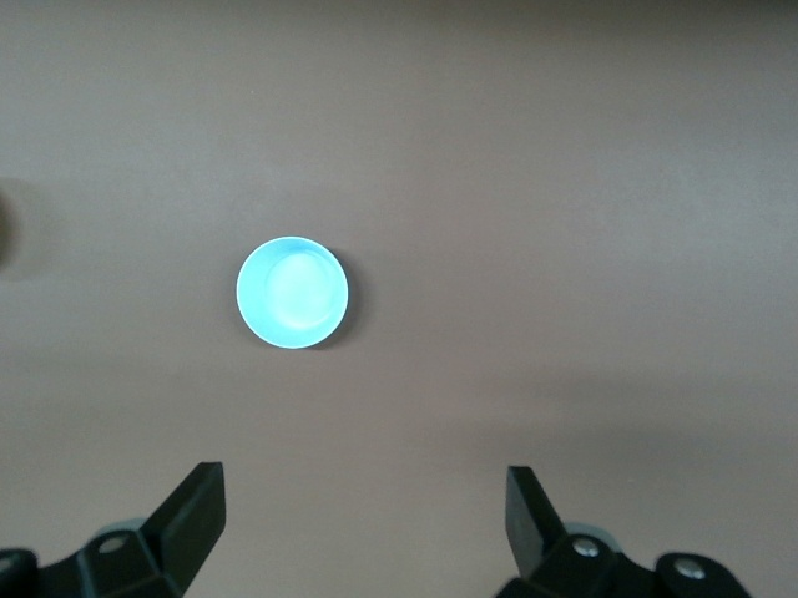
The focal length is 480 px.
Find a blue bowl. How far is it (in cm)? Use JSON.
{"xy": [292, 289], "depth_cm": 55.6}
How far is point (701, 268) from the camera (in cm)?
55.1
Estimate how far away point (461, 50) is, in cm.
53.3
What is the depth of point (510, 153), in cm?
54.3
